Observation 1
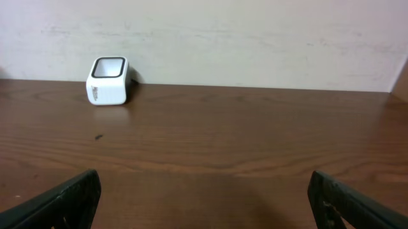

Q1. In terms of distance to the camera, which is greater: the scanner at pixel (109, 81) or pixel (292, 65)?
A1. pixel (292, 65)

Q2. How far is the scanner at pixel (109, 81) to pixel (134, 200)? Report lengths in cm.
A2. roughly 30 cm

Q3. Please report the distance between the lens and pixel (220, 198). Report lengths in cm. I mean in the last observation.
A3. roughly 28 cm

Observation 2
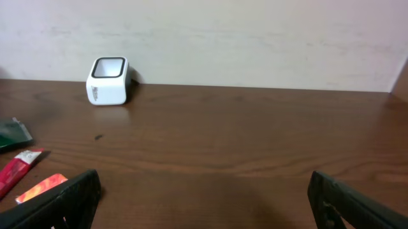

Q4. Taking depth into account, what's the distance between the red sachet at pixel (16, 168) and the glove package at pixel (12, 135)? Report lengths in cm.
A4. roughly 10 cm

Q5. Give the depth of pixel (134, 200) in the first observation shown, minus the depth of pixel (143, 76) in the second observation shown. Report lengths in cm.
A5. -33 cm

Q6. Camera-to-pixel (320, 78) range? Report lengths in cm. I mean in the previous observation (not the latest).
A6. roughly 59 cm

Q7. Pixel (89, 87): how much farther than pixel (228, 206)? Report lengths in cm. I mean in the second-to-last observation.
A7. roughly 20 cm

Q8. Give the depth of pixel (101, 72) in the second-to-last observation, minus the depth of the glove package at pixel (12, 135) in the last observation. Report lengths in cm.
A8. 14 cm

